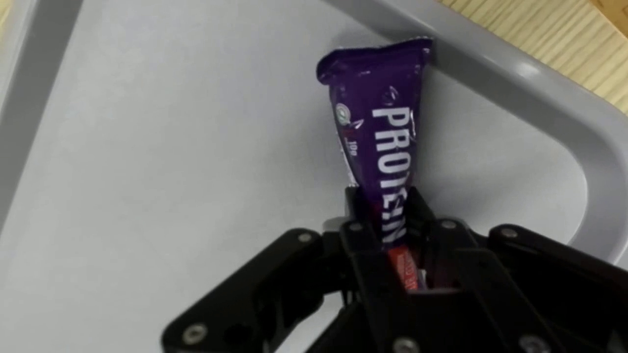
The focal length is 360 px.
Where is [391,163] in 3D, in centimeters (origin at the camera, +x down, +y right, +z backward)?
(-0.3, 3.0, -14.4)

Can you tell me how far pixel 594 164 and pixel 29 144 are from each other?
28.7 cm

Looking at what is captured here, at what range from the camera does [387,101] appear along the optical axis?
0.139 meters

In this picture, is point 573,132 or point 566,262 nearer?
point 566,262

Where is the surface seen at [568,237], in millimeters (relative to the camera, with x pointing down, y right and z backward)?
(32, 122, -174)

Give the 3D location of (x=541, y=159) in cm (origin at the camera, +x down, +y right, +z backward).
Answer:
(-0.6, 10.5, -16.8)

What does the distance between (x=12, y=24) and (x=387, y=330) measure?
21.4cm

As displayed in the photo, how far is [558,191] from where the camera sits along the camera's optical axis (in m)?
0.170

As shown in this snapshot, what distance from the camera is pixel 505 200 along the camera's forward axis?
0.571 ft

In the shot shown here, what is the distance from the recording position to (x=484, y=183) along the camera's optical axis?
0.173m

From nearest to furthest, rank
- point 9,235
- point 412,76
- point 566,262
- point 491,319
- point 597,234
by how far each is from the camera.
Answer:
1. point 491,319
2. point 566,262
3. point 412,76
4. point 597,234
5. point 9,235

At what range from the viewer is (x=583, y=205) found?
170 millimetres

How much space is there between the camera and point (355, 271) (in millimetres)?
95

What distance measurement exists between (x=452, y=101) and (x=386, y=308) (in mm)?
118

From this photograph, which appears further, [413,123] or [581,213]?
[581,213]

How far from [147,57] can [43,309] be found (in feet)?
0.567

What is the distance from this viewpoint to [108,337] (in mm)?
222

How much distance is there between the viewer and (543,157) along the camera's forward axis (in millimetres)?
167

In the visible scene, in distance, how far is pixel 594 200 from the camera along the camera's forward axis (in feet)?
0.543

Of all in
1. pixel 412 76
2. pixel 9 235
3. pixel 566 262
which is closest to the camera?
pixel 566 262

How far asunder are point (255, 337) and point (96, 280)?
0.586ft

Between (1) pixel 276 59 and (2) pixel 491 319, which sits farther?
(1) pixel 276 59

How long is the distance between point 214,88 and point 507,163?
0.147m
